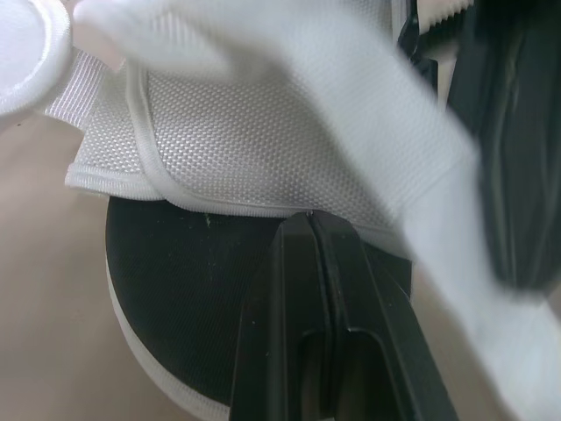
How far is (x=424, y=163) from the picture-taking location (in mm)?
66

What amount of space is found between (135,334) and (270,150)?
0.207ft

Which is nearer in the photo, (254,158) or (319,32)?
(319,32)

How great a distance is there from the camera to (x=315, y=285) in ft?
0.20

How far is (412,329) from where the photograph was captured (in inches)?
2.28

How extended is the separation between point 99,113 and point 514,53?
0.361 ft

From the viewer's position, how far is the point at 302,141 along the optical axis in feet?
0.30

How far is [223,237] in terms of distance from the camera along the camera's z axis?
9.9cm

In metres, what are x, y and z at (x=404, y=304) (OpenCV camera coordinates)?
(0.022, 0.017, 0.061)

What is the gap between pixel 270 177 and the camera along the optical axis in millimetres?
95

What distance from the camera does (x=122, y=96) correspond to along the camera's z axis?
0.343 feet

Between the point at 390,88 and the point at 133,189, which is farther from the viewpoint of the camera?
the point at 133,189

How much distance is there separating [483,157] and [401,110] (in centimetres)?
1.8

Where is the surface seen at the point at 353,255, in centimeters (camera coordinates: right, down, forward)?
(1.4, 0.9, 6.6)

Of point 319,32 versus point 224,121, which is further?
point 224,121

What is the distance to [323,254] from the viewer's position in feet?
0.22

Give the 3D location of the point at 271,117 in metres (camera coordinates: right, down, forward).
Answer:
(-0.003, -0.025, 0.092)

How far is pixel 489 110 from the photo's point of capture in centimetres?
6.4

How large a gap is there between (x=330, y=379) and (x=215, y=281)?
1.84 inches

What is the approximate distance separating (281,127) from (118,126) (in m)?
0.05

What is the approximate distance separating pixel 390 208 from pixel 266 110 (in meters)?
0.04
